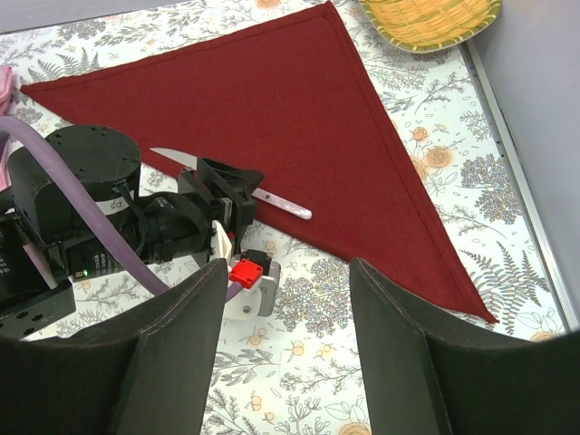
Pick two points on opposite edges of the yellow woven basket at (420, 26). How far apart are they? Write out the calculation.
True size ≈ 14.2 cm
Opposite edges: (374, 26), (487, 26)
Apparent size = 487 - 374 = 113 px
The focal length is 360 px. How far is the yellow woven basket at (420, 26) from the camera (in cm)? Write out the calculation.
Depth = focal length · true size / apparent size = 360 · 14.2 / 113 = 45.2 cm
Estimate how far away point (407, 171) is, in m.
0.431
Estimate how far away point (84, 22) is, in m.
0.571
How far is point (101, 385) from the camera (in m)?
0.054
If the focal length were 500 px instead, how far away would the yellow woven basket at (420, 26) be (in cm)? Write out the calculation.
Depth = focal length · true size / apparent size = 500 · 14.2 / 113 = 62.8 cm
